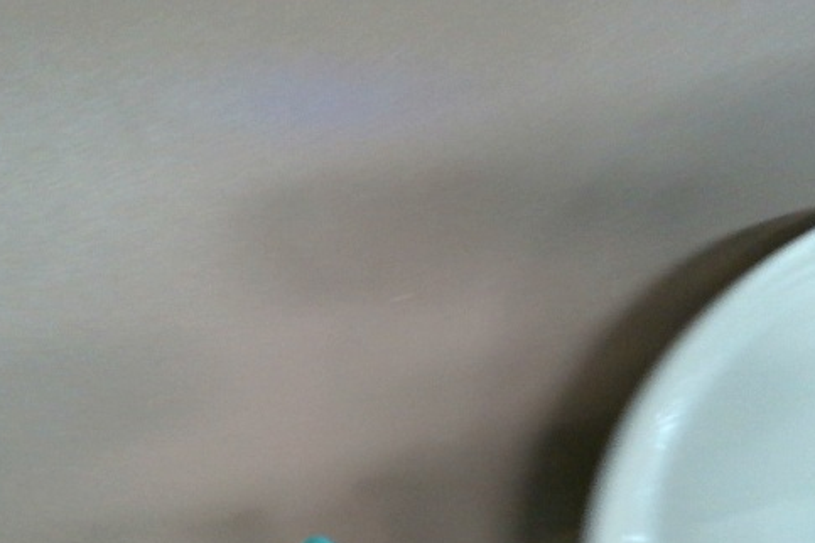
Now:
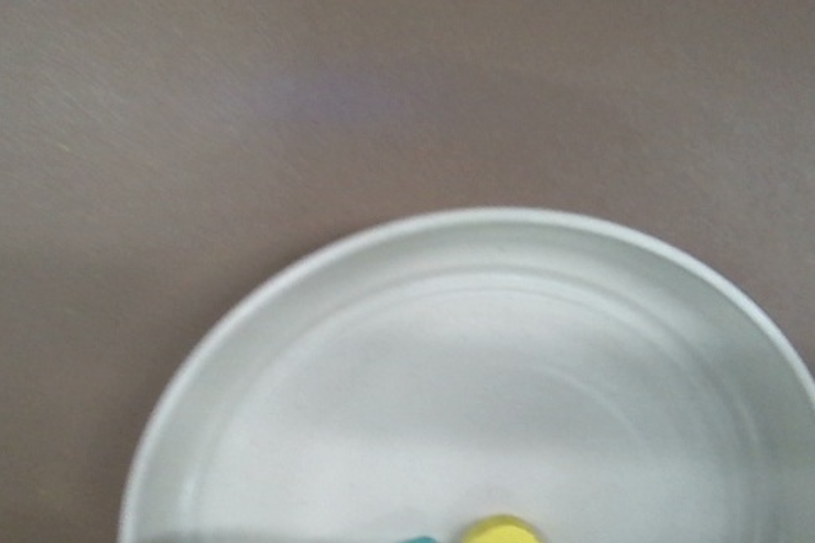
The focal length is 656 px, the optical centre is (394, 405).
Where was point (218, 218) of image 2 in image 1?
[564, 301]
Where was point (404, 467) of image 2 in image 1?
[794, 453]
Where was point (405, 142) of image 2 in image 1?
[721, 160]
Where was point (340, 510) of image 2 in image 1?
[744, 512]
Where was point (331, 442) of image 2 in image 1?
[724, 458]
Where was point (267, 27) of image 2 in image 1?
[565, 108]
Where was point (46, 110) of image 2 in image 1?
[384, 269]
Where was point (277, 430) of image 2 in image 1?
[678, 467]
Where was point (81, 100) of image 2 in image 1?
[413, 246]
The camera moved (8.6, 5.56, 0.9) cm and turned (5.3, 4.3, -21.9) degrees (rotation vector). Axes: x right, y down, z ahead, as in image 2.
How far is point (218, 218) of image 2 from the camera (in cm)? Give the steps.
Same point in image 1: (564, 301)
Lens distortion: small
Corrected for the turn = (564, 301) rotated by (-5.3, -4.3, 21.9) degrees = (527, 422)
Parallax in x = 527 − 218 = 309 px
Pixels from centre = 527 − 394 = 133 px
Depth = (focal length × move right − pixels from centre × move ahead) ÷ parallax = (656 × 8.6 − 133 × 0.9) ÷ 309 = (5641.6 − 119.7) ÷ 309 = 5521.9 ÷ 309 = 17.9 cm
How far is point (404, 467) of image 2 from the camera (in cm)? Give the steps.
Same point in image 1: (794, 453)
Lens distortion: small
Corrected for the turn = (794, 453) rotated by (-5.3, -4.3, 21.9) degrees = (681, 645)
Parallax in x = 681 − 404 = 277 px
Pixels from centre = 681 − 394 = 287 px
Depth = (focal length × move right − pixels from centre × move ahead) ÷ parallax = (656 × 8.6 − 287 × 0.9) ÷ 277 = (5641.6 − 258.3) ÷ 277 = 5383.3 ÷ 277 = 19.4 cm
